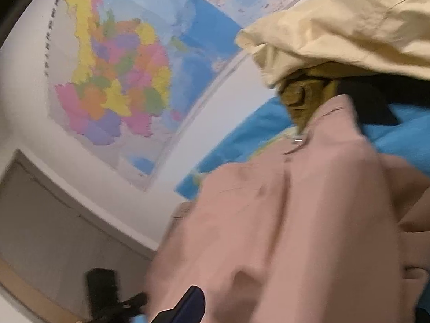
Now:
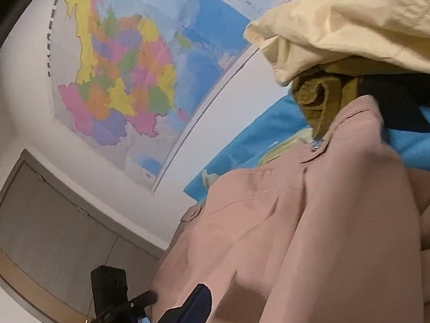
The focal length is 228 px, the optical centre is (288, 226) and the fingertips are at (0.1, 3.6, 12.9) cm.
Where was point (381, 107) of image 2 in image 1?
[355, 104]
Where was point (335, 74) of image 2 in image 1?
[316, 77]
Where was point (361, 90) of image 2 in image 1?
[338, 91]
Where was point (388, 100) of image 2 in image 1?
[361, 98]
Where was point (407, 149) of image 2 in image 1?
[378, 140]
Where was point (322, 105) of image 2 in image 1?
[305, 105]
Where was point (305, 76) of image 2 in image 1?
[291, 80]
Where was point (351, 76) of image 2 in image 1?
[329, 78]
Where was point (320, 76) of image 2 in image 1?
[303, 79]
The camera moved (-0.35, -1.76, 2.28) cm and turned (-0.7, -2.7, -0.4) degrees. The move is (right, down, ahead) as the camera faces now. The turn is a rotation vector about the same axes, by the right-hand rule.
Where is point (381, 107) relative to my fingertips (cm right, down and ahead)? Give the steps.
Same point in image 1: (355, 104)
Lens distortion: too large to triangulate
Depth: about 15.2 cm
Right of the camera: about 7.3 cm
Down from the camera: about -9.4 cm
Offset = (right, down, depth) - fingertips = (7.3, -9.4, 15.2) - (0.1, 3.6, 12.9) = (7.2, -13.0, 2.3) cm
Between the fingers? no
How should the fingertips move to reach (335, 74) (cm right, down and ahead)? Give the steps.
Same point in image 1: (316, 77)
Lens distortion: too large to triangulate
Depth: about 18.1 cm
Right of the camera: about 4.6 cm
Down from the camera: about -14.7 cm
Offset = (right, down, depth) - fingertips = (4.6, -14.7, 18.1) - (0.1, 3.6, 12.9) = (4.5, -18.3, 5.2) cm
Between the fingers? no
